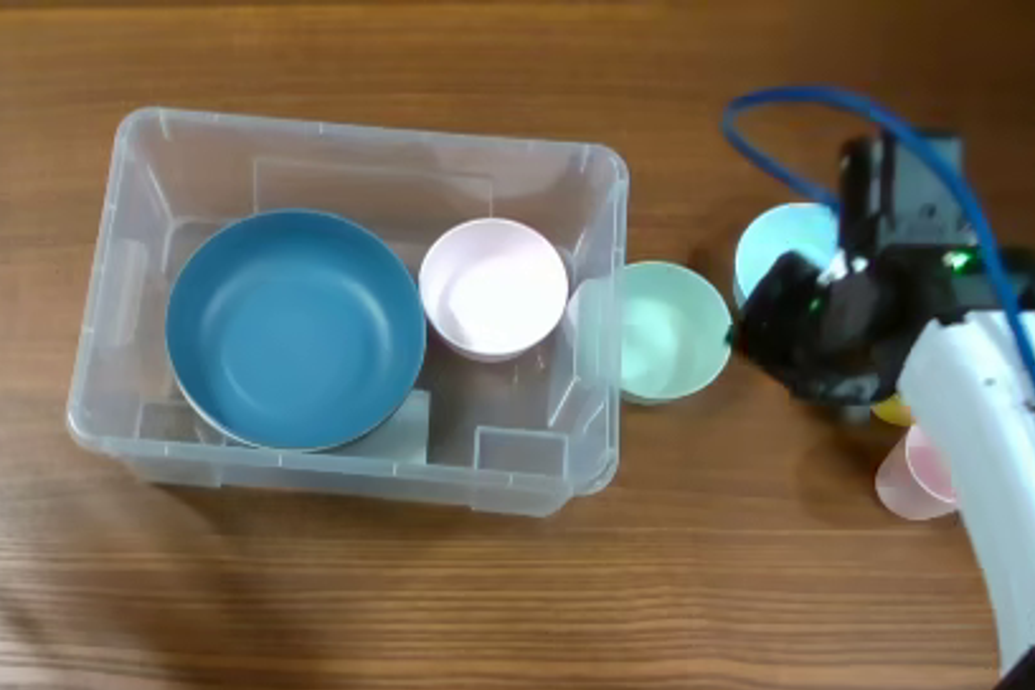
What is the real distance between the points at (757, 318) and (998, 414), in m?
0.245
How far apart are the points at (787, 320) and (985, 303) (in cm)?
19.4
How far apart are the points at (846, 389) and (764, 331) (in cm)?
6.4
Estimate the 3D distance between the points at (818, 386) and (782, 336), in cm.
3.9
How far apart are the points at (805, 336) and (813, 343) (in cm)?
1.0
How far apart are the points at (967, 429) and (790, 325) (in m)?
0.219
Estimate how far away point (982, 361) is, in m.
0.517
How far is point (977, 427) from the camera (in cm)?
50.9
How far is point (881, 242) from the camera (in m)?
0.611
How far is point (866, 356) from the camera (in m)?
0.641
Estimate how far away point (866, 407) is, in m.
0.736
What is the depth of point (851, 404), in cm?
73.5
